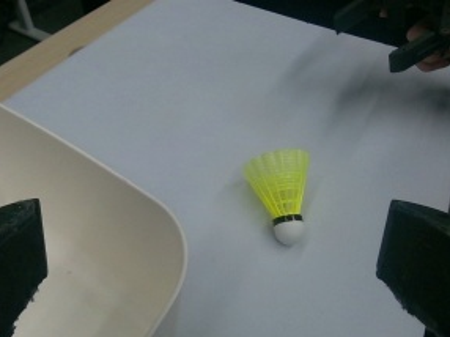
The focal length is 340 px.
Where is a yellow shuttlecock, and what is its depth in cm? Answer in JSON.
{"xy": [282, 189], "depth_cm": 30.7}
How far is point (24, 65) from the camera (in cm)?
52.2
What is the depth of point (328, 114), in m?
0.43
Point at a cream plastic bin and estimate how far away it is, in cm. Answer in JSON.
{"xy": [107, 189], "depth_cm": 18.7}
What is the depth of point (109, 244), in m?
0.24
